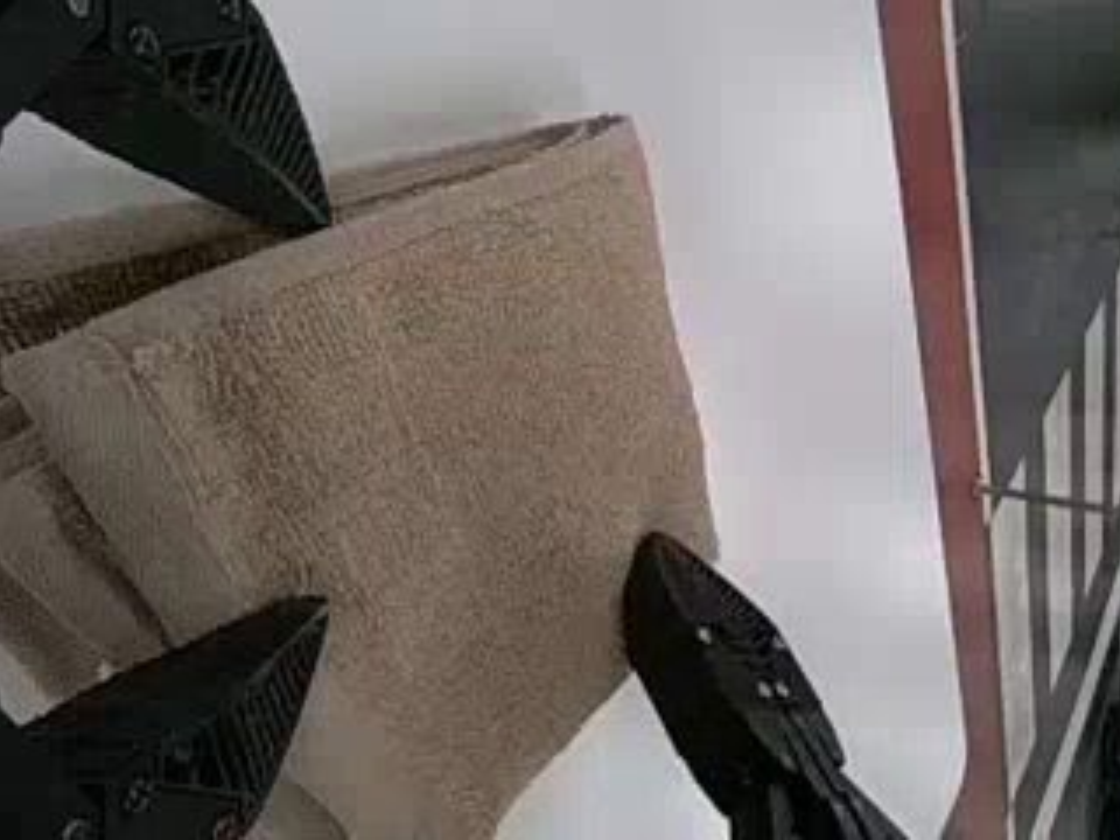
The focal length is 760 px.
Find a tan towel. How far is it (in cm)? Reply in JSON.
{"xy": [372, 425], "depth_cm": 19.1}
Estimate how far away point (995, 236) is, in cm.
325.1
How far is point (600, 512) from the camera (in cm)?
25.4
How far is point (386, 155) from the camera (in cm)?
22.6
